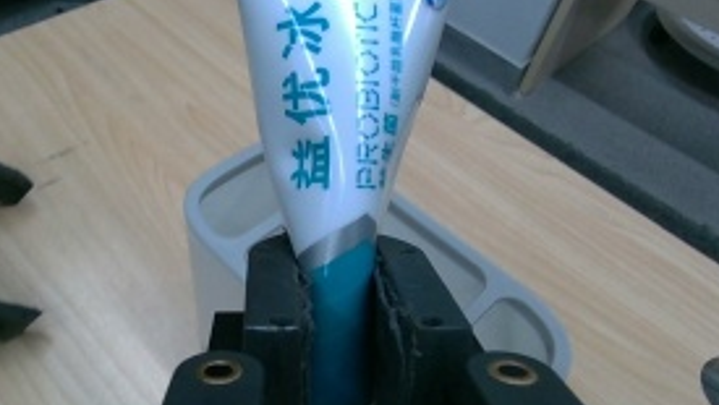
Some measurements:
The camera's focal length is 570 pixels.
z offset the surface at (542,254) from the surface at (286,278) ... 0.30m.
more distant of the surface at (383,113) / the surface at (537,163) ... The surface at (537,163).
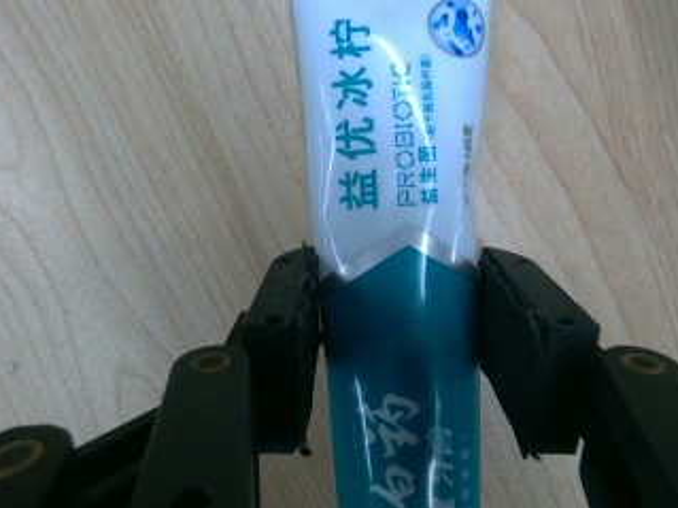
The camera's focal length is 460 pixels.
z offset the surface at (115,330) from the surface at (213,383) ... 0.05m.
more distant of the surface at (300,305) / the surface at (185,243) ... The surface at (185,243).
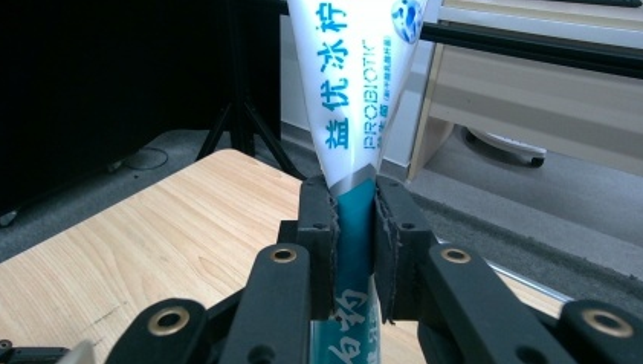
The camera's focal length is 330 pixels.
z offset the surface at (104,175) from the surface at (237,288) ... 1.15m.
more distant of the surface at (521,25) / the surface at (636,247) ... The surface at (636,247).
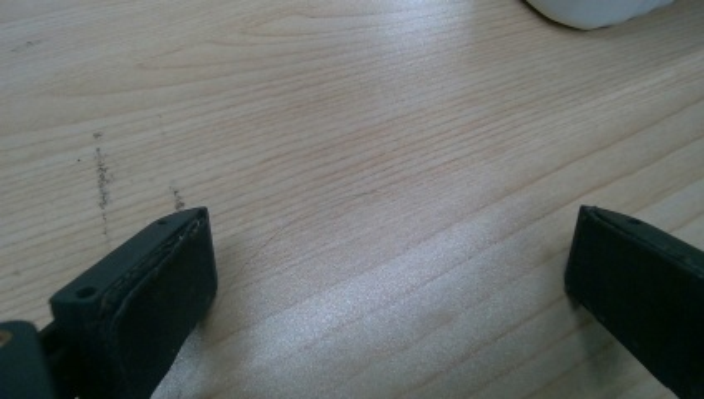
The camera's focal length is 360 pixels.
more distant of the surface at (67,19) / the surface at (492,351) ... The surface at (67,19).
